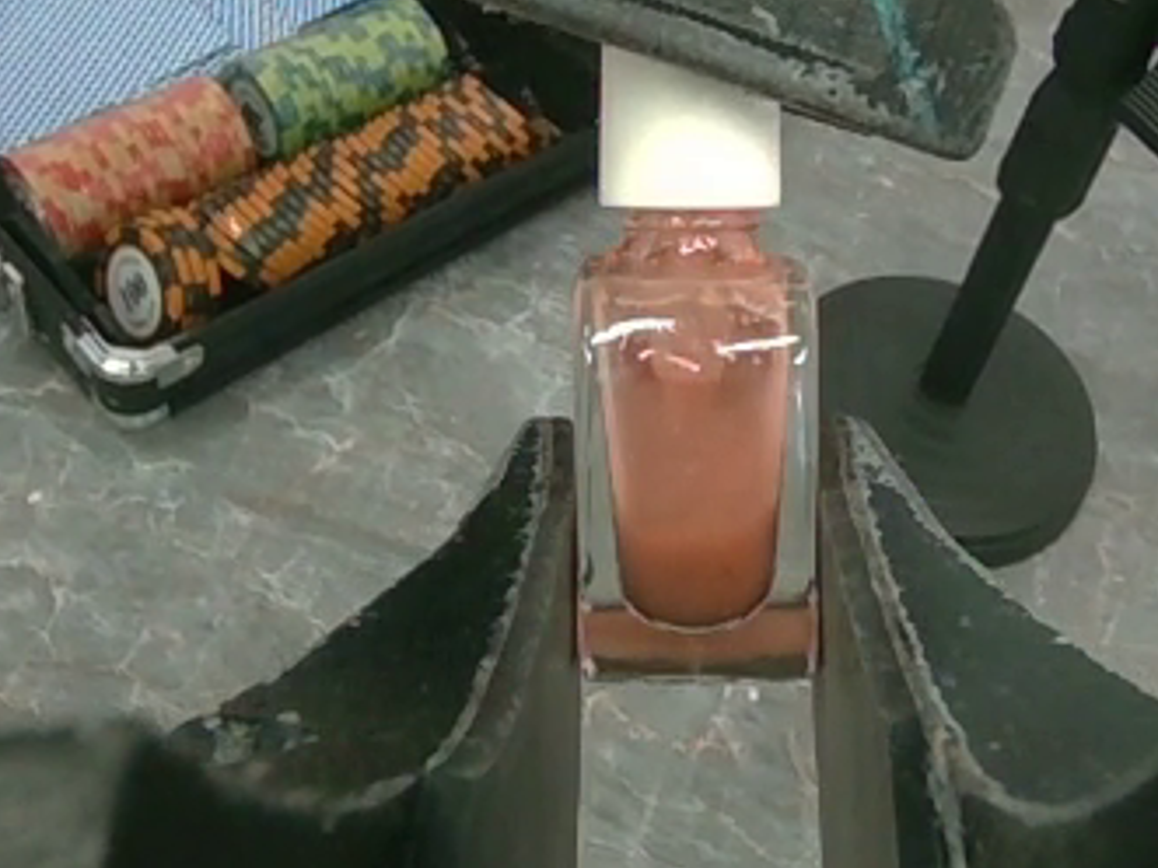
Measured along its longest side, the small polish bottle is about 4.9 cm.
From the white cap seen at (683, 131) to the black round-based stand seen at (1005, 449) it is 36.4 cm.
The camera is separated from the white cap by 12.7 cm.
